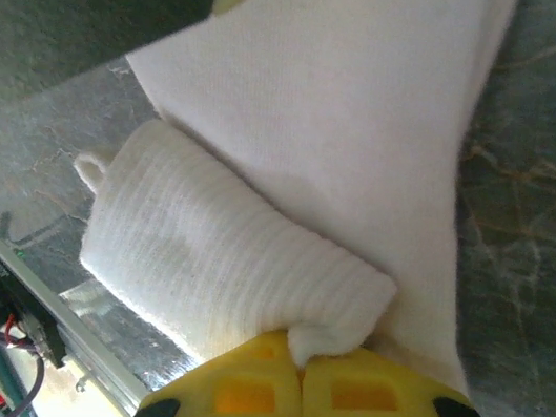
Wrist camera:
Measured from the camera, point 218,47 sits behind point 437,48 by 0.028 m.
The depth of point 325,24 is 0.071 m.
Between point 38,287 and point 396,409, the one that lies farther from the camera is point 38,287.
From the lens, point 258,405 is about 0.072 m away.
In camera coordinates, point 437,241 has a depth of 0.076 m.
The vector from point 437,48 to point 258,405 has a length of 0.066 m.
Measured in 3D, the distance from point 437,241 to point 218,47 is 0.061 m.
